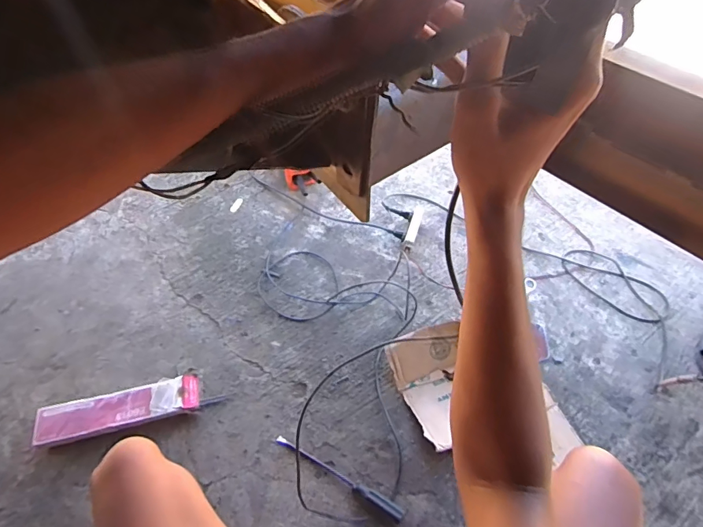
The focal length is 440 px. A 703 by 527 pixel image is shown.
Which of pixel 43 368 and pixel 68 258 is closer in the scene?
pixel 43 368

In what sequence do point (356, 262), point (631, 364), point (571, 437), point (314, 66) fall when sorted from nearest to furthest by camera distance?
point (314, 66)
point (571, 437)
point (631, 364)
point (356, 262)

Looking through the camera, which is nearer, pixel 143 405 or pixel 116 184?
pixel 116 184

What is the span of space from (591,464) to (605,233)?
2.802 feet

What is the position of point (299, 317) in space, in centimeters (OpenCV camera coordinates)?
(-12.6, 13.1, 105.8)

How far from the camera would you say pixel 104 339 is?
3.411ft

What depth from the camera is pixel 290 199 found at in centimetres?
130.6

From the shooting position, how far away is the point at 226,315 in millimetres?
1074

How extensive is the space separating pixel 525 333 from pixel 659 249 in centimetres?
117.0

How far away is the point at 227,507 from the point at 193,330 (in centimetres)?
40.5

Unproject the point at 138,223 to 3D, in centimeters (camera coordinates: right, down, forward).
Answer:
(-64.0, -12.1, 130.7)

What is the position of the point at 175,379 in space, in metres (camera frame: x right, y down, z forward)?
(-0.378, 0.249, 0.935)

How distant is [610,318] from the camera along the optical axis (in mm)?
1035

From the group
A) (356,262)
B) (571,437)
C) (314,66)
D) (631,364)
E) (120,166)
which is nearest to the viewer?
(120,166)

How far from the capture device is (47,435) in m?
0.87

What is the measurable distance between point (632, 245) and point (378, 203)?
2.374 ft

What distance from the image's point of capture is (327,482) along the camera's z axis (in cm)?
83.4

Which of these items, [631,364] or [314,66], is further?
[631,364]

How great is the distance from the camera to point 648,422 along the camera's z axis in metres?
0.86

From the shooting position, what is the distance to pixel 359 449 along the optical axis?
2.830 feet

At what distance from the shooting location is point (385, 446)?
85.6cm

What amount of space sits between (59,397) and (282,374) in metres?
0.49

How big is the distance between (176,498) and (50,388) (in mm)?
596
